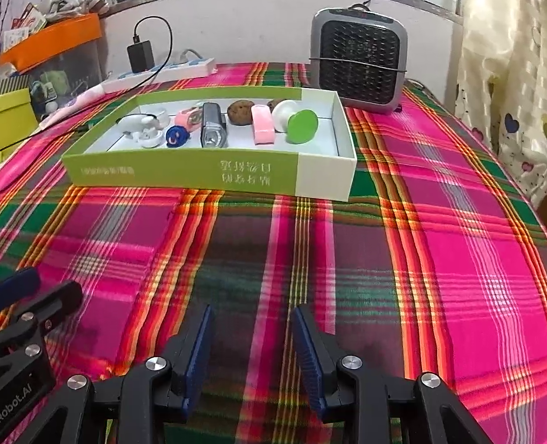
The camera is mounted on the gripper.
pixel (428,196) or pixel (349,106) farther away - Pixel (349,106).
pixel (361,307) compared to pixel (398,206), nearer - Pixel (361,307).
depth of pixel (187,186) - 19.1 cm.
